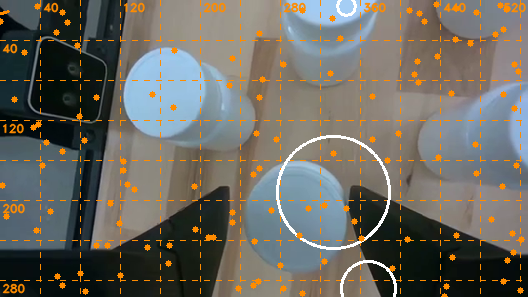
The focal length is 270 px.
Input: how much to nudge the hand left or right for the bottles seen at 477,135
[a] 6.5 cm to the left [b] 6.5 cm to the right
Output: [b]
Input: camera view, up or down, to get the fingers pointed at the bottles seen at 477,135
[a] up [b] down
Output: [a]
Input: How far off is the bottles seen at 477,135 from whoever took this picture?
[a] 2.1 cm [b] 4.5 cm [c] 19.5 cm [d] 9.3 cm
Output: [d]
